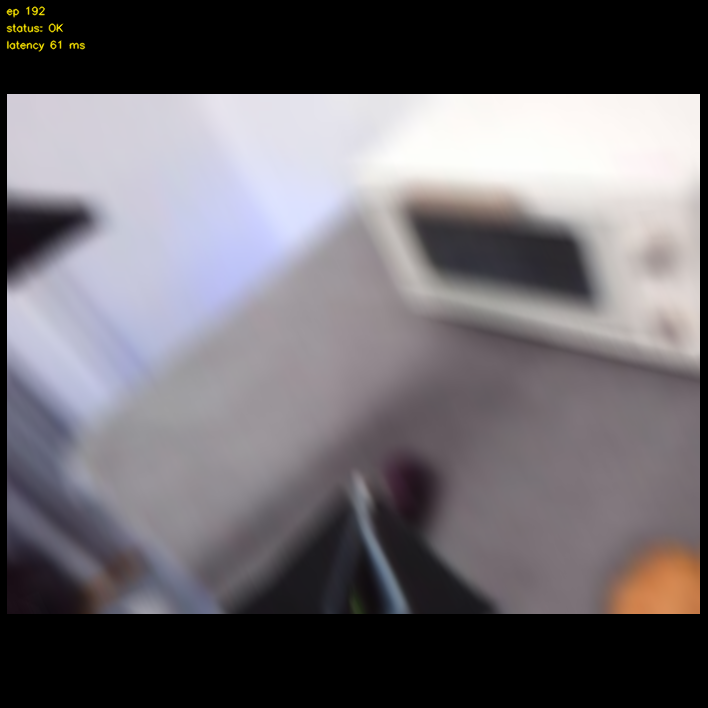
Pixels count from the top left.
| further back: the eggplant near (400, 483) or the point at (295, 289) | the point at (295, 289) |
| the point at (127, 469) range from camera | 847 mm |
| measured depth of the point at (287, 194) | 1424 mm |
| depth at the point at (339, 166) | 1244 mm |
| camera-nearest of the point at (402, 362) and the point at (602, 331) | the point at (602, 331) |
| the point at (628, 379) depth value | 634 mm |
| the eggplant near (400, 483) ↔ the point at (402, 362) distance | 211 mm |
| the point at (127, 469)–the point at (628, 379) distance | 585 mm |
